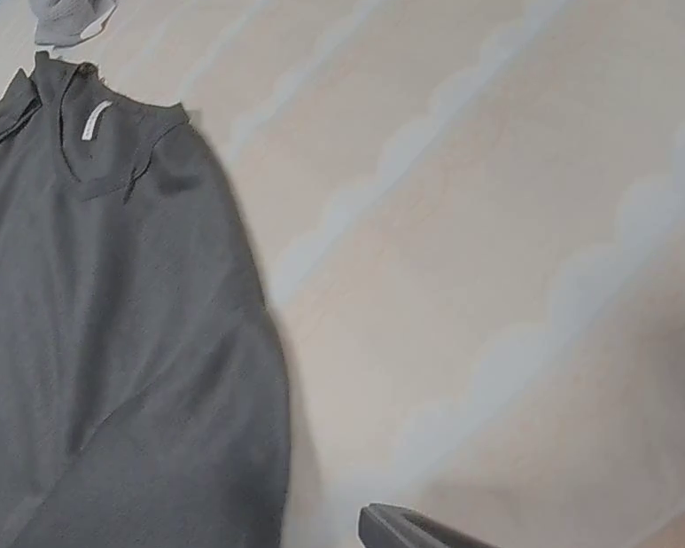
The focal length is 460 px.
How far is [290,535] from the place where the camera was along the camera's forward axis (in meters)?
0.13

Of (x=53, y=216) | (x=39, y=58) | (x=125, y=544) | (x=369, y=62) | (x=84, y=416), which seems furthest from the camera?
(x=39, y=58)

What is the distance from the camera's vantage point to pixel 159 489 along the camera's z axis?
5.69 inches

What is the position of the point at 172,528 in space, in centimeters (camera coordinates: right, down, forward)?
(-5.1, 8.7, 13.6)

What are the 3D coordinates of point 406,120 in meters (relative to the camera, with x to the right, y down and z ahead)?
(0.026, -0.057, 0.179)

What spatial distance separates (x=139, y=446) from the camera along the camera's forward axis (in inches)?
6.12

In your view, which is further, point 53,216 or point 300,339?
point 53,216

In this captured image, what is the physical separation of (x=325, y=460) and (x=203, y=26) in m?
0.27

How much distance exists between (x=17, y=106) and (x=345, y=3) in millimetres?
329

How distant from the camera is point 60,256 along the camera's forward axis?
23.4 centimetres

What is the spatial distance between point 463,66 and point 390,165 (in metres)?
0.05

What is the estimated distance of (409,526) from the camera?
0.09 m

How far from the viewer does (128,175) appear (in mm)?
234

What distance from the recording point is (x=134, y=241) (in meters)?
0.21

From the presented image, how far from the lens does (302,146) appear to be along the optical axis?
196 millimetres

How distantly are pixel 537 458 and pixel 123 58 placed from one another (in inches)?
13.97

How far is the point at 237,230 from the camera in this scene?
0.19 metres

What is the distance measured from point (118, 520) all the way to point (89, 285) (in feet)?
0.40

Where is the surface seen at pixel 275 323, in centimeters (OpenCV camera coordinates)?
(-2.3, 1.8, 16.6)

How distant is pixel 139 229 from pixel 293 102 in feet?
0.32

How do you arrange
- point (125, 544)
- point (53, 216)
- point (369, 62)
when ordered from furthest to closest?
point (53, 216) > point (369, 62) > point (125, 544)

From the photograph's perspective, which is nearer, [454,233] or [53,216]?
[454,233]
